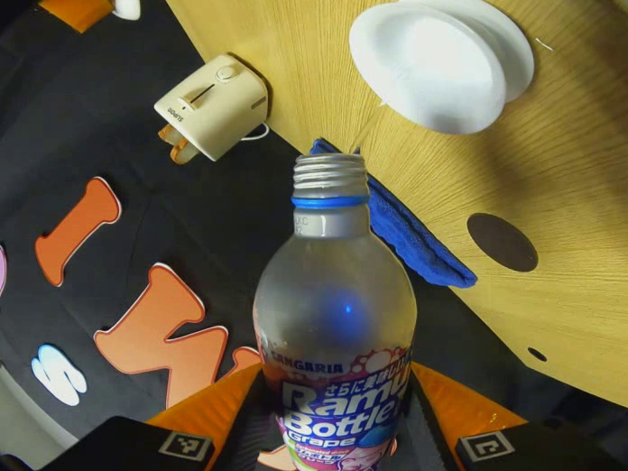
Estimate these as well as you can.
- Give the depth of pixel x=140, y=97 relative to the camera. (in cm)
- 48.6 cm
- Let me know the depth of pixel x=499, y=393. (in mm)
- 432 mm
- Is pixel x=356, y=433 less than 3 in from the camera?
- No
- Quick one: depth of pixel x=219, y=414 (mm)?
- 85 mm
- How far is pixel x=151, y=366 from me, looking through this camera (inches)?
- 18.7 in
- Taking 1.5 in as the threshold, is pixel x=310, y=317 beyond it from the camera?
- Yes
